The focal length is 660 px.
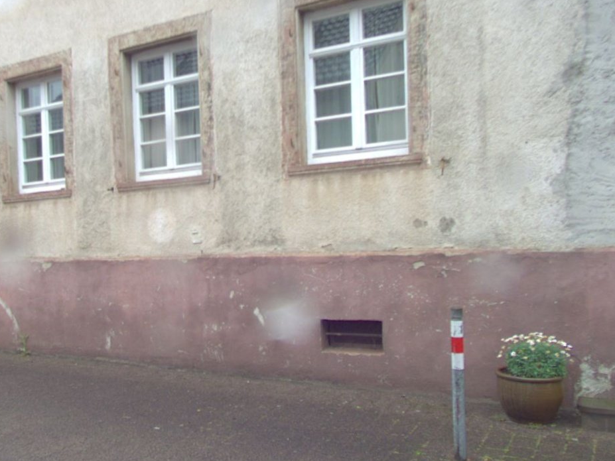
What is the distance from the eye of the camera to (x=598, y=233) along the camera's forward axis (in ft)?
18.0

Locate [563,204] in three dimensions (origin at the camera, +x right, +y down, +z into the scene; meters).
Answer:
(1.91, -0.19, 5.60)

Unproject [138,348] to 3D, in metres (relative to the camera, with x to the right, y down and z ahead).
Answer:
(-1.88, 1.28, 7.17)

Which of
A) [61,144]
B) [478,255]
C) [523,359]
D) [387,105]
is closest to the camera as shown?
[523,359]

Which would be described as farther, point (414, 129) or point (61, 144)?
point (61, 144)

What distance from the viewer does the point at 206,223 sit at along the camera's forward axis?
6.86 meters

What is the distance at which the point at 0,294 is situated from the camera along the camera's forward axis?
8.03m

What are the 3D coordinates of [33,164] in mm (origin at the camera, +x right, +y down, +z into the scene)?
(-3723, -896, 8569)

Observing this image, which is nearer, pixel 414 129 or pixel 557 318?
pixel 557 318

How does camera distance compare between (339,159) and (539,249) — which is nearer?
(539,249)

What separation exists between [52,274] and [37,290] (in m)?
0.34

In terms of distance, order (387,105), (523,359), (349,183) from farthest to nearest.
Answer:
1. (387,105)
2. (349,183)
3. (523,359)

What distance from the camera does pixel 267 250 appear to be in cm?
657

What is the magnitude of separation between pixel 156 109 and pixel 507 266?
175 inches

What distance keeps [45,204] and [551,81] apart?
18.2 feet

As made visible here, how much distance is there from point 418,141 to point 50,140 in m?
4.65

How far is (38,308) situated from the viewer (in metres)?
7.76

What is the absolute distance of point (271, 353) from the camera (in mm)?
6474

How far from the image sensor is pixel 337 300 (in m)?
6.19

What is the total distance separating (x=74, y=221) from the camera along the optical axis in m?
7.55

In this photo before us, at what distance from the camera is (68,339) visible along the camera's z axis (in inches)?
299

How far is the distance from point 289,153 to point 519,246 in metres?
2.23

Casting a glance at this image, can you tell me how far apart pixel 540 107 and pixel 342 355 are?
2564 mm
